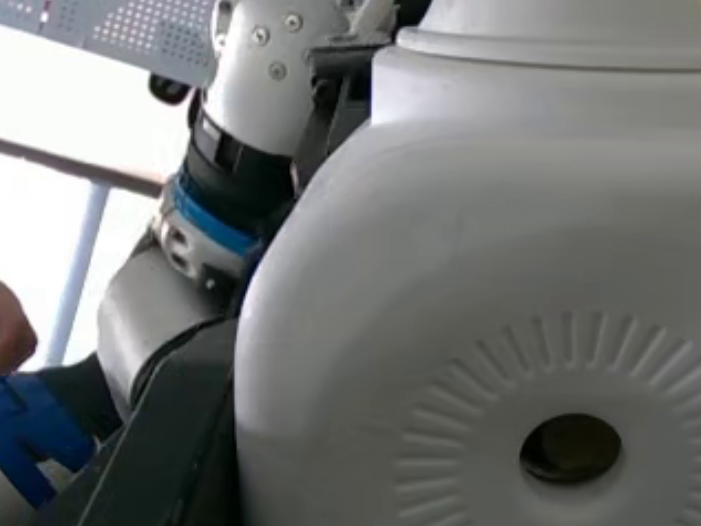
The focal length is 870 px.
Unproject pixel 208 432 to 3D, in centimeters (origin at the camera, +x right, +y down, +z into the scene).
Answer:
(-1.1, 1.4, 7.5)

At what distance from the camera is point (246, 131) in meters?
0.33

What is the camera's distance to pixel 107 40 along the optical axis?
1265 millimetres

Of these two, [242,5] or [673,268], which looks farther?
[242,5]

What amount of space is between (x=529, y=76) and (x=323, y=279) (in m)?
0.02

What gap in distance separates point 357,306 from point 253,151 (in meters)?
0.27

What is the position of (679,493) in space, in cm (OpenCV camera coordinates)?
(2.7, 1.9, 7.0)

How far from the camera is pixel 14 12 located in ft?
4.02

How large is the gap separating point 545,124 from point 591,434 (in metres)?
0.03

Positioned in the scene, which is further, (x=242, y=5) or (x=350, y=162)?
(x=242, y=5)

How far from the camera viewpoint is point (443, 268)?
0.07 meters

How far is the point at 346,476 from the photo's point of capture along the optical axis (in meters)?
0.07

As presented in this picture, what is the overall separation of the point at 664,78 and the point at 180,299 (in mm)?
309

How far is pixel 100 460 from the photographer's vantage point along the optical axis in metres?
0.07

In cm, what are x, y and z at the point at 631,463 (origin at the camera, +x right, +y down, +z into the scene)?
(2.3, 1.7, 7.0)

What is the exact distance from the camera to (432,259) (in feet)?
0.21

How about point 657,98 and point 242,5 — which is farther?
point 242,5

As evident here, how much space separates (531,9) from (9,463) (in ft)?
1.04

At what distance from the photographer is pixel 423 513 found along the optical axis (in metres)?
0.07

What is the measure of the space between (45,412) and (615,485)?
1.019ft

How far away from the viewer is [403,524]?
7.3cm
